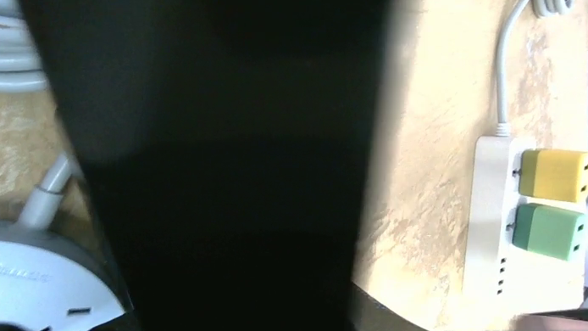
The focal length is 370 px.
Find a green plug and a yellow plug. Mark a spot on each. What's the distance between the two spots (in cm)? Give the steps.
Green plug: pixel (549, 232), depth ≈ 31.1 cm
Yellow plug: pixel (555, 173), depth ≈ 30.1 cm
Offset across the image ≈ 5.0 cm
Depth offset = 31.1 - 30.1 = 1.0 cm
Total distance = √(offset across the image² + depth offset²) = √(5.0² + 1.0²) = 5.1 cm
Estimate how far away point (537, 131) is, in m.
0.401
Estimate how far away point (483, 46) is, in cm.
31.4
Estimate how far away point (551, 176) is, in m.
0.304
